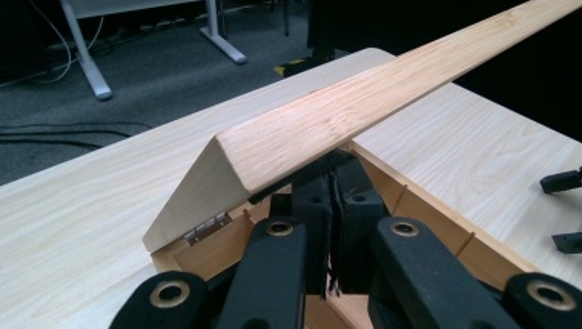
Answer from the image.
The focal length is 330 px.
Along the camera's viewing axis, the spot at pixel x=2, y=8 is 136 centimeters out.
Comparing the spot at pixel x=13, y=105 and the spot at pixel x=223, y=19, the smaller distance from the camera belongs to the spot at pixel x=13, y=105.
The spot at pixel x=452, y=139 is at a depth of 51 centimeters.
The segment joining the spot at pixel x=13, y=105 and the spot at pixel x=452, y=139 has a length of 184 centimeters.
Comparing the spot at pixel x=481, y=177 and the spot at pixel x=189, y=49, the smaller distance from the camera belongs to the spot at pixel x=481, y=177.
